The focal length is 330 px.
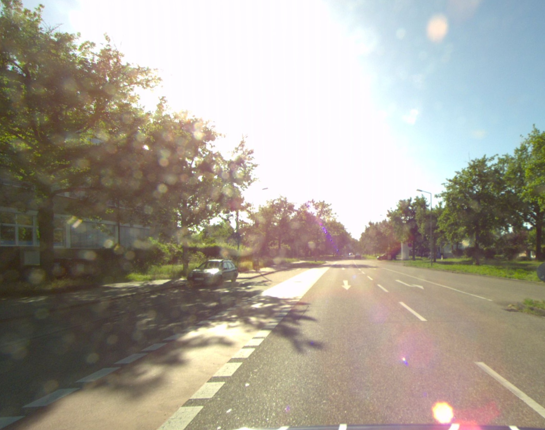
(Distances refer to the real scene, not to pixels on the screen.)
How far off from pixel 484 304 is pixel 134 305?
12.3 m

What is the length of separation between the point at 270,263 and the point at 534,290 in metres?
32.7

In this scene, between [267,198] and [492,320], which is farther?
[267,198]

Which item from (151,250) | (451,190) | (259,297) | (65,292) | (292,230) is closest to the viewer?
(259,297)

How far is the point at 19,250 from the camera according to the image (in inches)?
798

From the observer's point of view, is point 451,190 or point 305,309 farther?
point 451,190

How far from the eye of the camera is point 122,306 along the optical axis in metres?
12.8

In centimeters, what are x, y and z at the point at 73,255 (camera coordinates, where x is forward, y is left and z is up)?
(2838, 1425, -329)

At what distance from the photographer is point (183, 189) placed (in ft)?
53.0

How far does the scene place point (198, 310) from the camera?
1133 centimetres

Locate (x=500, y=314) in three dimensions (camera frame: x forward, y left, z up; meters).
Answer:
(7.72, -6.21, -2.66)

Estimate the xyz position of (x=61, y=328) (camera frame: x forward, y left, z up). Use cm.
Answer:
(935, 511, -291)

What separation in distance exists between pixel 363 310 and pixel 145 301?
29.4 feet

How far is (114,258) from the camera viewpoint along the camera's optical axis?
28071 mm

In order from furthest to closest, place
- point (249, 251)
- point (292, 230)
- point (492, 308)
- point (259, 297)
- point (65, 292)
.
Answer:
1. point (292, 230)
2. point (249, 251)
3. point (65, 292)
4. point (259, 297)
5. point (492, 308)

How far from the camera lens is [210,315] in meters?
10.1

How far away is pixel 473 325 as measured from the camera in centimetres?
661

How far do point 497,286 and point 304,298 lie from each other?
34.9ft

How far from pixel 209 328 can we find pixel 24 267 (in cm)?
1619

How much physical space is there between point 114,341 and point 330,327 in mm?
4618

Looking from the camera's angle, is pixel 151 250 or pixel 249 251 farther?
pixel 249 251

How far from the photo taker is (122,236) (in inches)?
1340

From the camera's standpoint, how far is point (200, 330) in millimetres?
8134
